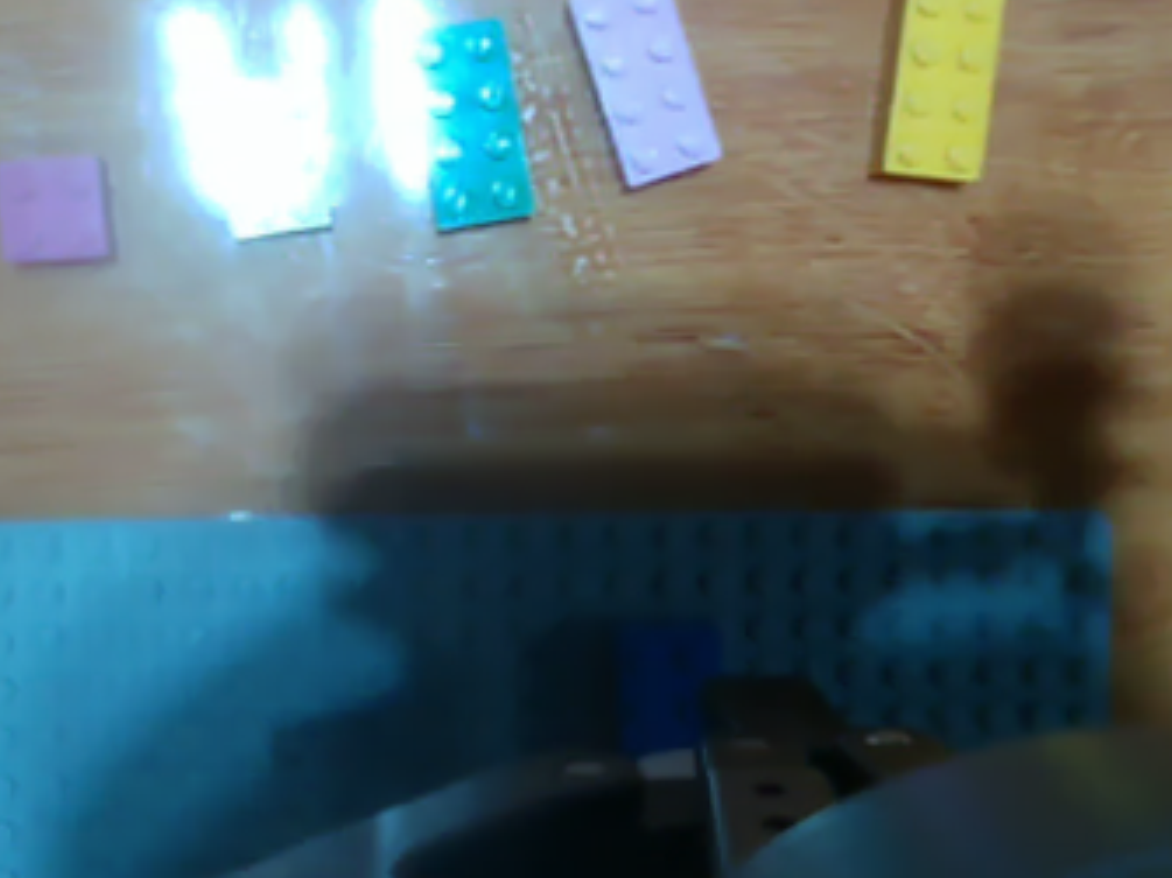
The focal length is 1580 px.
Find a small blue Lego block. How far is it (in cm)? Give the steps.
Pixel: (481, 166)
Edge pixels: (454, 25), (487, 222)
Size in the image = √((487 − 454)² + (222 − 25)²) = 200 px
Real size ≈ 3.2 cm
Depth = focal length × real size / size in the image = 1580 × 3.2 / 200 = 25.3 cm
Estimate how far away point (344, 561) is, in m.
0.263
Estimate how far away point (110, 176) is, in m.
0.258
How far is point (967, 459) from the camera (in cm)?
27.2
